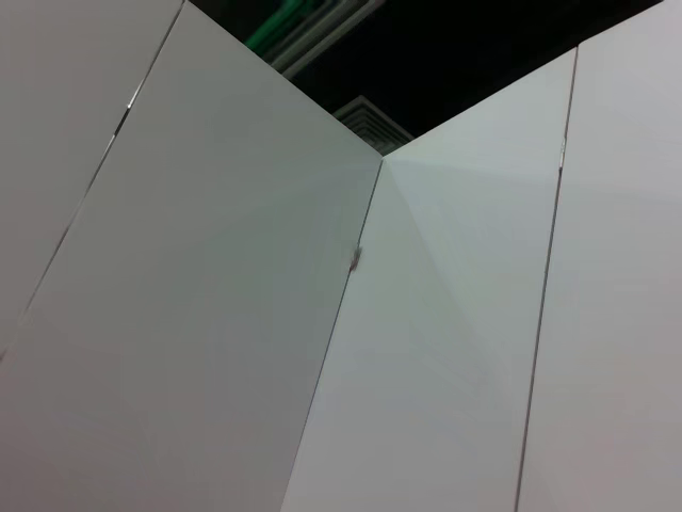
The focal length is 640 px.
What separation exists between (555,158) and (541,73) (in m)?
0.17

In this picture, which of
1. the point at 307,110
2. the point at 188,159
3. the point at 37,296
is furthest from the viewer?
the point at 307,110

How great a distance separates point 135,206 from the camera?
81.1 cm

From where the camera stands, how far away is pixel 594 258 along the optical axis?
640 millimetres

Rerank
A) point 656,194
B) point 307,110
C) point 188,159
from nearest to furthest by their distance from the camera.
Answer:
point 656,194 → point 188,159 → point 307,110

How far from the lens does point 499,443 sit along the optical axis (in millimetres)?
638

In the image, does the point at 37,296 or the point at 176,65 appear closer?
the point at 37,296

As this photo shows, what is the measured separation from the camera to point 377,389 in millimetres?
842

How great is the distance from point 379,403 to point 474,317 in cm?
17.5

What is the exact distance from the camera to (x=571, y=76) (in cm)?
79.9

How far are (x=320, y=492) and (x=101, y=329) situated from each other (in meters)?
0.34

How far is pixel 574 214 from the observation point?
2.258ft

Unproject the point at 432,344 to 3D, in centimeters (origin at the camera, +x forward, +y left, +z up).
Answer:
(79.4, -10.3, -10.7)

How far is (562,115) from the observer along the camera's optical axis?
0.78m

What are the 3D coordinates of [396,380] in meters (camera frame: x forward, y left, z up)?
(0.819, -0.062, -0.156)

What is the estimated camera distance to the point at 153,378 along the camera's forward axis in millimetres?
792

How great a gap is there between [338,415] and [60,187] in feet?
1.49

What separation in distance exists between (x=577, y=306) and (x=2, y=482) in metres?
0.61

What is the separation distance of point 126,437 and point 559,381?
490mm

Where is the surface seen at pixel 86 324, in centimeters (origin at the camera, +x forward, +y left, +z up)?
(75.0, 30.1, -7.8)

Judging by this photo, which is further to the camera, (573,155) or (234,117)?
(234,117)

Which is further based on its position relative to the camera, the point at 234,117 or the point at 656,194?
the point at 234,117

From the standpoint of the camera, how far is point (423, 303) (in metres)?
0.85
